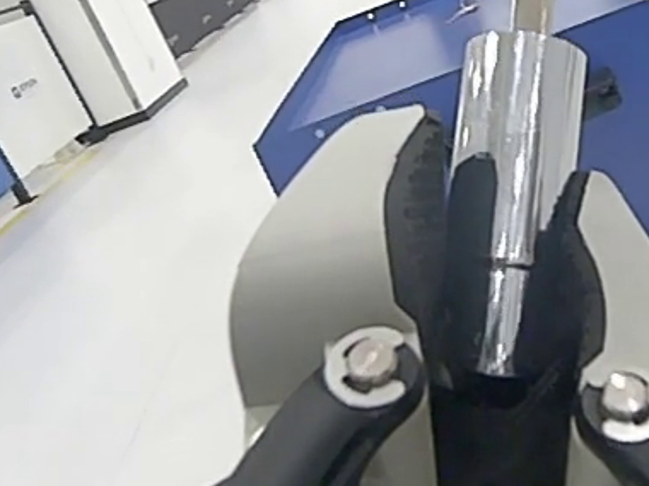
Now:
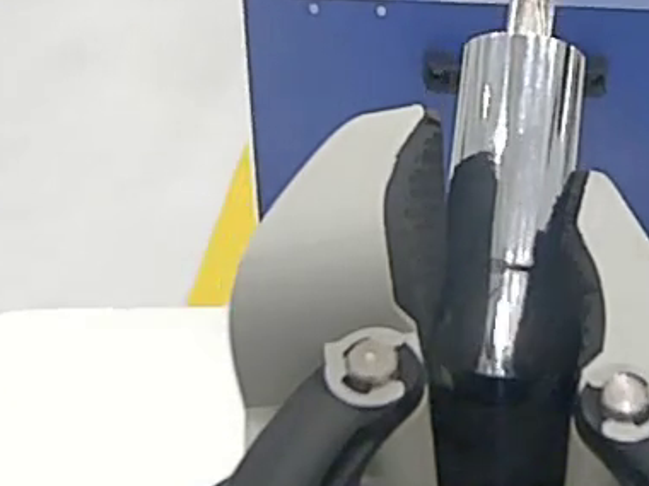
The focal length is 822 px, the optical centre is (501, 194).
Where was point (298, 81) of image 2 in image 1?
hidden
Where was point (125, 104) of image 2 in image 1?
hidden
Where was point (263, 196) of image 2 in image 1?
hidden
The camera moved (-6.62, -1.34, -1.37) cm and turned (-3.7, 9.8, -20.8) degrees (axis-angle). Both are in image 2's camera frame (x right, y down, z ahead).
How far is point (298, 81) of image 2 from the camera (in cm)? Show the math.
Match in image 1: hidden, so can't triangulate
Depth by eye ≈ 62.7 cm
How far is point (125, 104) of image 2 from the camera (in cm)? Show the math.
Match in image 1: hidden, so can't triangulate
Depth by eye ≈ 251.1 cm
